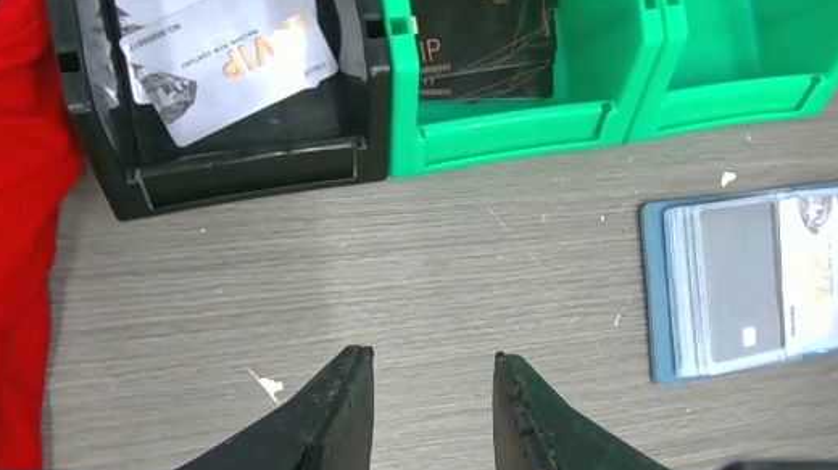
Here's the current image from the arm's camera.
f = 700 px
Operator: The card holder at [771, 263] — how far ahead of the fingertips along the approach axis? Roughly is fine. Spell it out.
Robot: one hundred seventy-nine millimetres
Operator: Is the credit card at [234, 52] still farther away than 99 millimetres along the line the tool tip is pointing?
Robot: yes
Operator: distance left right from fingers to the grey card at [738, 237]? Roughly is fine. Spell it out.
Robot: one hundred sixty-eight millimetres right
